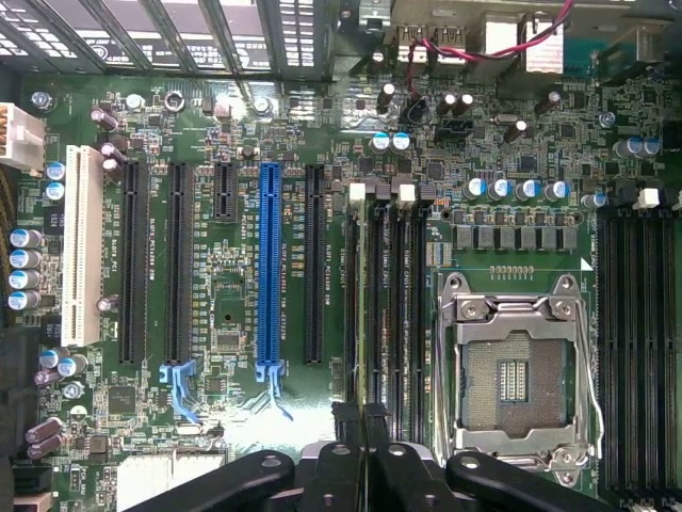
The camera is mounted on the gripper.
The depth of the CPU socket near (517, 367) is two hundred two millimetres.
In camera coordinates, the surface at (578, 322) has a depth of two hundred three millimetres.
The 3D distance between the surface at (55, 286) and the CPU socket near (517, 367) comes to two hundred twenty-one millimetres.
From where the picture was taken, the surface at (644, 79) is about two hundred fifteen millimetres away.
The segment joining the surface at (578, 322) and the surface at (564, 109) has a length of one hundred seven millimetres.
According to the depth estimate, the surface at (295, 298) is one hundred ninety-nine millimetres from the camera.
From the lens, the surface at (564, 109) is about two hundred eleven millimetres away.
